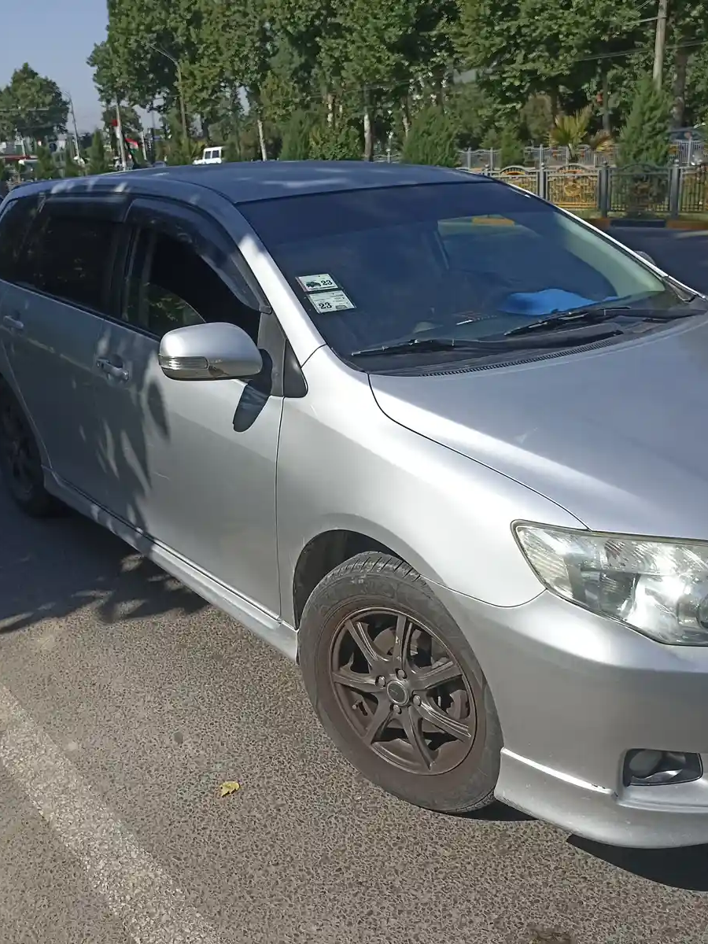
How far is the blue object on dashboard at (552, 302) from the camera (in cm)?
340.0
